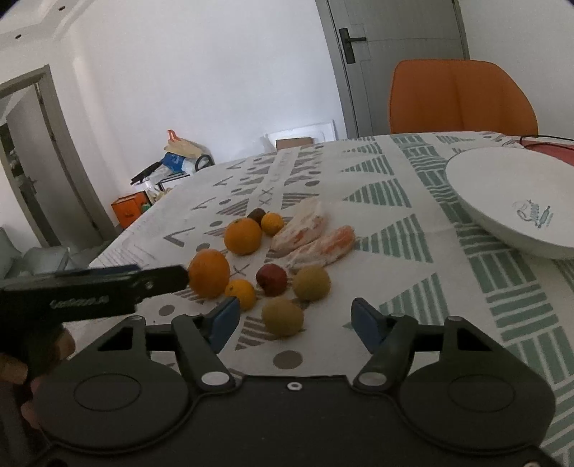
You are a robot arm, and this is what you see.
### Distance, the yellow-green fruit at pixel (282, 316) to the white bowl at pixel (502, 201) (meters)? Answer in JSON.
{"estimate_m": 0.251}

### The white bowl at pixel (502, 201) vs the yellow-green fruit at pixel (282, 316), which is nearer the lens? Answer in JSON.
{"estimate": "yellow-green fruit"}

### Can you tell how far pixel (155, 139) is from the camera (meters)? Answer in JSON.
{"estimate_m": 1.888}

